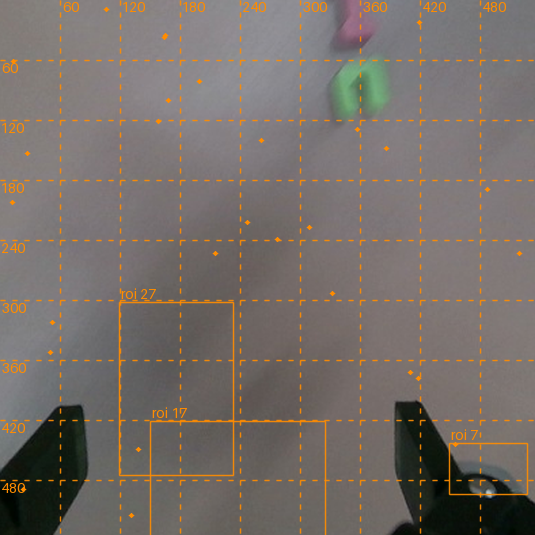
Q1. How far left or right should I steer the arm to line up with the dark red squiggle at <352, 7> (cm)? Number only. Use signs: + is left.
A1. -4.7

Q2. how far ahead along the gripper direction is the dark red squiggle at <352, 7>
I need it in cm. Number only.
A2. 10.0

